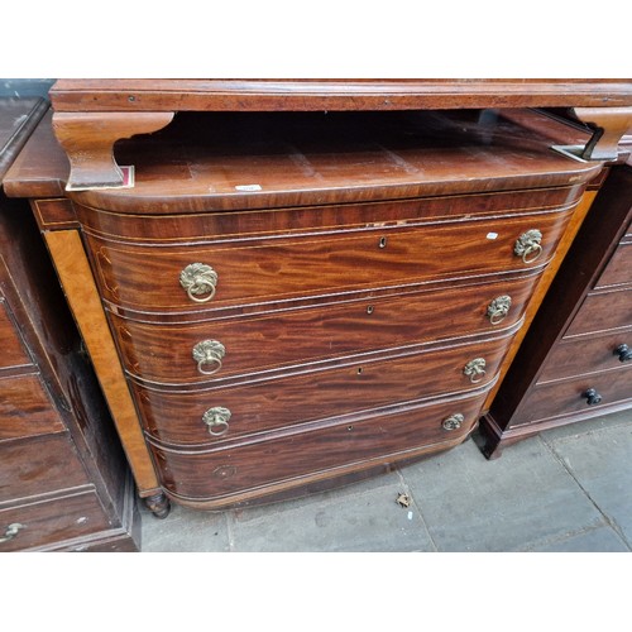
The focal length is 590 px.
How wide should I open the fingers to get around the brass hardware seen at x=199, y=282? [cm] No need to be exact. Don't use digits.
Six centimetres
How far does the wooden drawer seen at x=319, y=263 extend at its longest? [cm] No need to be exact. Don't use digits.
Ninety-one centimetres
need distance the brass hardware seen at x=199, y=282 to the wooden drawer seen at x=319, y=263
[cm] No need to be exact. Don't use digits.
Twenty-four centimetres
